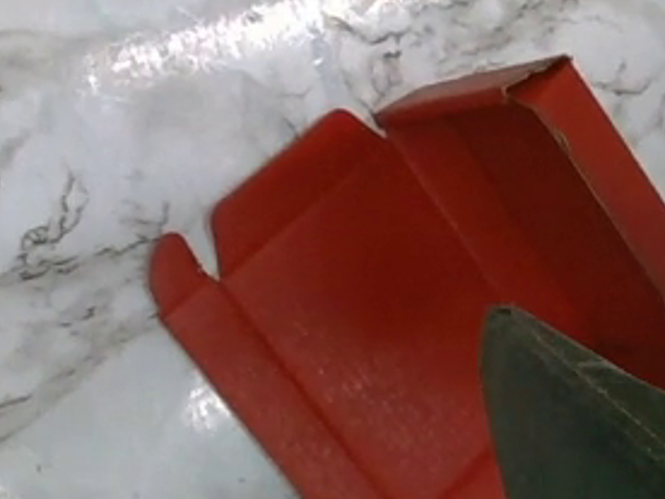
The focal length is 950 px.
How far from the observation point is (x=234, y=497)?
31.8 cm

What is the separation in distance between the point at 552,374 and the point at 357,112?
22.6 centimetres

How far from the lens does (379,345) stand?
0.34 metres

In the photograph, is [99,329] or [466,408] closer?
[99,329]

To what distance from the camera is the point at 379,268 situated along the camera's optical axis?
0.34m

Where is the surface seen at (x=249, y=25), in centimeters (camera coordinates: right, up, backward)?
(-2.8, 7.6, -31.6)

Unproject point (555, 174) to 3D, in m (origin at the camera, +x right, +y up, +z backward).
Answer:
(0.066, 0.022, -0.285)

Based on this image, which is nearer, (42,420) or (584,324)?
(42,420)

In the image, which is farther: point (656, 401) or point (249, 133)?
point (249, 133)

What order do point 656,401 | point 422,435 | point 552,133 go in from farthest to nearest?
point 422,435
point 552,133
point 656,401

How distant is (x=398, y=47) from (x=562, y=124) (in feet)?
0.30

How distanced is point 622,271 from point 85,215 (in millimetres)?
166

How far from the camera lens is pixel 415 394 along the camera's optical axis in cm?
34.4

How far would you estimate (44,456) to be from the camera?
29.1 centimetres

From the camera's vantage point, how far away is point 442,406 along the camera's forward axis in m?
0.35

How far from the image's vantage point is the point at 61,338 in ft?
0.96

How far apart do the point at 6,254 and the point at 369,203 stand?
126 mm

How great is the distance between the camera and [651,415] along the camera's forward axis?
0.332 feet

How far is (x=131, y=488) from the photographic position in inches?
11.91

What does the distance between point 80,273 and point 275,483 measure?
98 millimetres

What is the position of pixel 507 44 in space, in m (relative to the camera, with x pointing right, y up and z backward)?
(0.065, 0.077, -0.360)

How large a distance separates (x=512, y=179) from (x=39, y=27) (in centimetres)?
16.1

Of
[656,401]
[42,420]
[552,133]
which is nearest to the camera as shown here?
[656,401]
